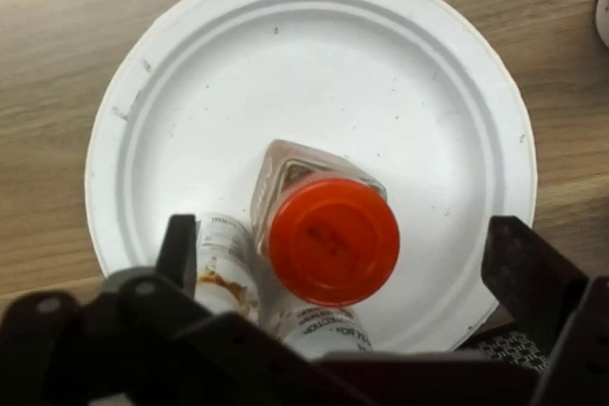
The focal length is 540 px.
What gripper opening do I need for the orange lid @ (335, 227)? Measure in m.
Approximately 0.043 m.
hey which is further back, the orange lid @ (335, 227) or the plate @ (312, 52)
The plate is further.
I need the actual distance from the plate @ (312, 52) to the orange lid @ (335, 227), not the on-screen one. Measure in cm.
12.4 cm
